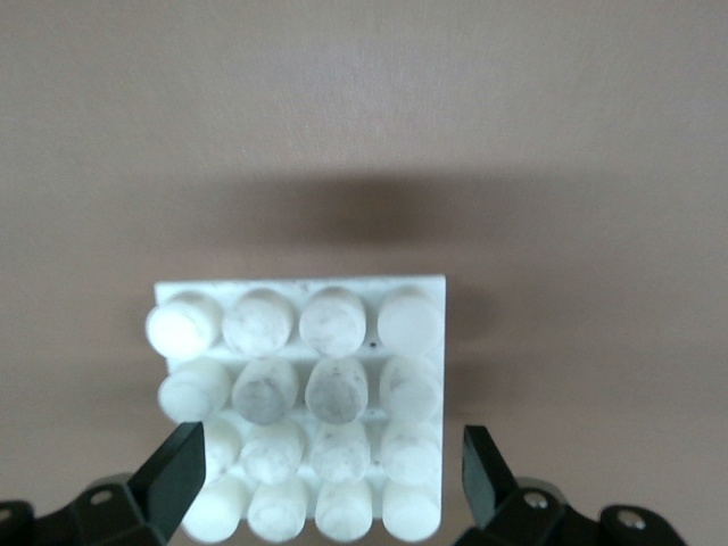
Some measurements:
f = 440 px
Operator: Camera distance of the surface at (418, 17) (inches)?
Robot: Estimated at 6.6 inches.
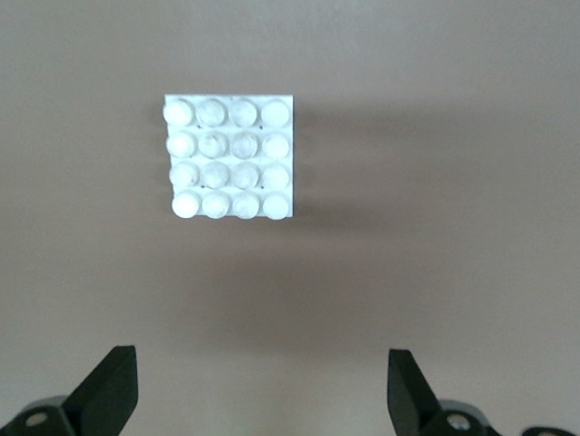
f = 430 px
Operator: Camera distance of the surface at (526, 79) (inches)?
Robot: Estimated at 15.9 inches.
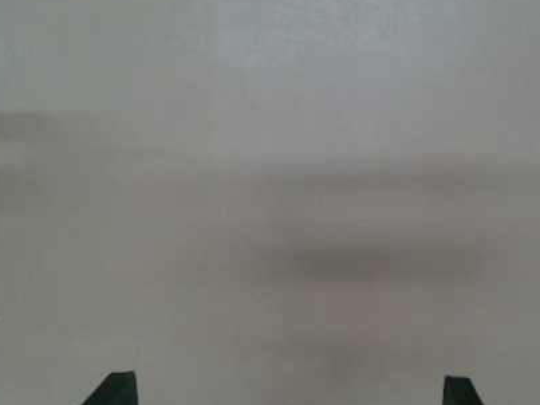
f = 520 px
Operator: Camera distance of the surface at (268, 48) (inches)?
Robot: Estimated at 20.9 inches.
